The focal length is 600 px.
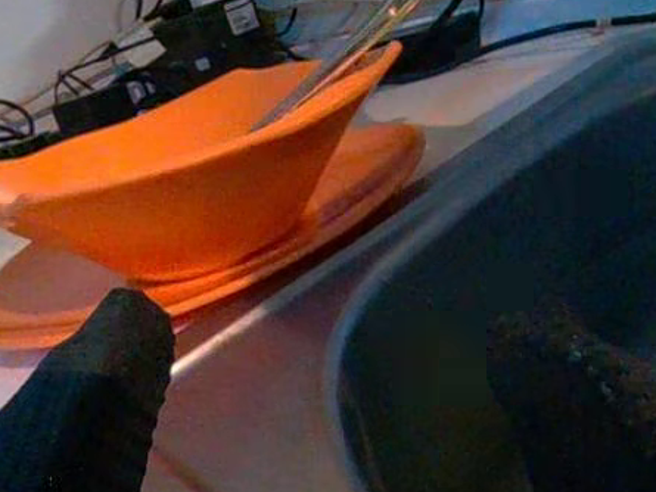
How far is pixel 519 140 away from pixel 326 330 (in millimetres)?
190

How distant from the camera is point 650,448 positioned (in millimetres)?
65

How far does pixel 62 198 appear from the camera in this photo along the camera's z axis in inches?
7.93

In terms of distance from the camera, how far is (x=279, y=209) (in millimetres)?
253

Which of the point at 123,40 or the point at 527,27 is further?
the point at 123,40

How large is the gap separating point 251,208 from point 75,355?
0.556ft

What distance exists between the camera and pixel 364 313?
22.0 centimetres

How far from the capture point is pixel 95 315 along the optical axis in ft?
0.286

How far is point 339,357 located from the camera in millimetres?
191

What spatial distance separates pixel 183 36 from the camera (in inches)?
26.79

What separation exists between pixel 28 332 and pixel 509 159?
0.821 ft

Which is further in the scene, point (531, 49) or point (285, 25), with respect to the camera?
point (285, 25)

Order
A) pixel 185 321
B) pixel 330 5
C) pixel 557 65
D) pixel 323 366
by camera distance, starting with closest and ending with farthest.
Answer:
pixel 323 366
pixel 185 321
pixel 557 65
pixel 330 5

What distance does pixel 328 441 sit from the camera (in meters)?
0.153

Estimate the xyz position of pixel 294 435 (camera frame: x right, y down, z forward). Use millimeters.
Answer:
(-9, 52, 159)

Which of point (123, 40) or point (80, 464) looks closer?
point (80, 464)

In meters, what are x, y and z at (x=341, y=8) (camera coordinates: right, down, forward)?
(0.014, -0.258, 0.660)

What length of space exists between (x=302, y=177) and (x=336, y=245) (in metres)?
0.041

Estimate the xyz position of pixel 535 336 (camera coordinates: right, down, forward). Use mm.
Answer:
(30, 13, 87)

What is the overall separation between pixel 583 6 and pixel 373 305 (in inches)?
14.48

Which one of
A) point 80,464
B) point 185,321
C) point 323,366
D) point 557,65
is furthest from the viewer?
point 557,65

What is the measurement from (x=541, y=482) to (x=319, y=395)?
3.78 inches

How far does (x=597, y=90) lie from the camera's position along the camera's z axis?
37.3 centimetres
